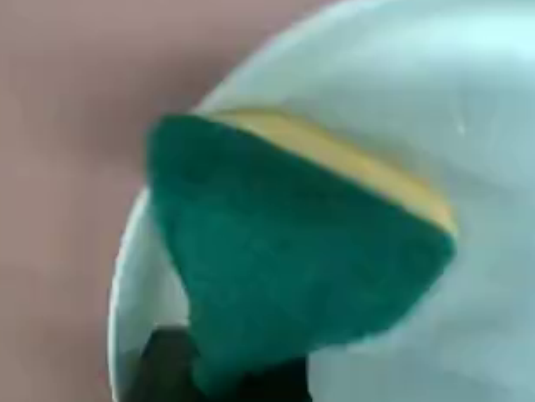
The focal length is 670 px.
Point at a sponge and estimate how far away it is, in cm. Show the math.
Position in the image: (304, 244)
Edge pixels: (277, 110), (336, 343)
Size in the image = sqrt((336 - 277)^2 + (343 - 110)^2) = 240 px
Real size ≈ 5.1 cm
Distance from the camera = focal length * real size / size in the image = 670 * 5.1 / 240 = 14.2 cm
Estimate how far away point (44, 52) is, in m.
0.171
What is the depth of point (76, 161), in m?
0.175
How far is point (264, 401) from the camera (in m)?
0.118
